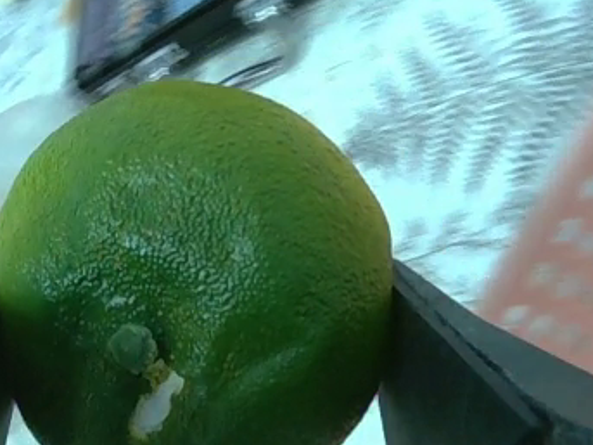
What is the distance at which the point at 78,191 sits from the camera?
0.357 ft

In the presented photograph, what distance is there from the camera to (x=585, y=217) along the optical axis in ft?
0.760

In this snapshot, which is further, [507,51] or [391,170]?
[391,170]

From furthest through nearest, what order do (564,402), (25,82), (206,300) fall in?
(25,82)
(206,300)
(564,402)

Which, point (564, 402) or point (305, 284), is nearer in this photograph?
point (564, 402)

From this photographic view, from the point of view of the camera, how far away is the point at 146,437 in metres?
0.110

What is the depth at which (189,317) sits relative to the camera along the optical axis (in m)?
0.105

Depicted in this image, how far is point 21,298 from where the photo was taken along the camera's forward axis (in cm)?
11.1

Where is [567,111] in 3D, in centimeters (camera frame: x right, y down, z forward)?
(10.8, -4.5, 31.6)

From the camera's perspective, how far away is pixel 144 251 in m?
0.105

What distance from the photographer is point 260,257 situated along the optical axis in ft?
0.348

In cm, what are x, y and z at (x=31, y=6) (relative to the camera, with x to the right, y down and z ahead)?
(-26.3, -21.4, 70.5)

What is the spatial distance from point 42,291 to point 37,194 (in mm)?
15

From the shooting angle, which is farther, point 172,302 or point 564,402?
point 172,302

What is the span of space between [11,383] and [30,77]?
60.3cm

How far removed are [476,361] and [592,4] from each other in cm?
26.9

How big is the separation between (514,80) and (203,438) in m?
0.268

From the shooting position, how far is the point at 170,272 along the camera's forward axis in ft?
0.345

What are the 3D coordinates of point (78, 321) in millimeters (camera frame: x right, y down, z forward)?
(-32, 14, 107)

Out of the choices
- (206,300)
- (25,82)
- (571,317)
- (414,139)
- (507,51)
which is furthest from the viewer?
(25,82)

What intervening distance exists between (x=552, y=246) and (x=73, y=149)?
16.0 cm

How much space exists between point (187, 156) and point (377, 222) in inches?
1.32

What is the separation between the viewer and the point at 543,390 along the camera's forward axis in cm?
8.4
